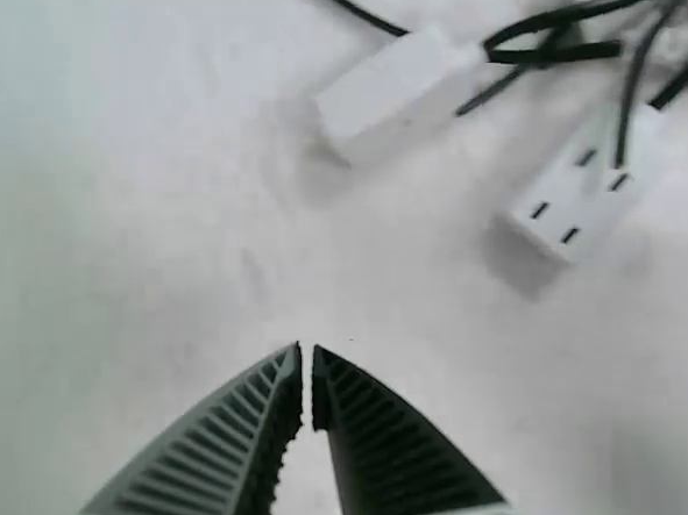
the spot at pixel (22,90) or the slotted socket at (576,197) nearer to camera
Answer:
The slotted socket at (576,197).
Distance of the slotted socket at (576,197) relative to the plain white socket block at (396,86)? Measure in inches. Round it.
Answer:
3 inches.
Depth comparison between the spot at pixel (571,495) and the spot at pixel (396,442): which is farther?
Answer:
The spot at pixel (571,495).
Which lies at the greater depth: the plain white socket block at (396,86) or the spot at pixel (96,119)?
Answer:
The spot at pixel (96,119).
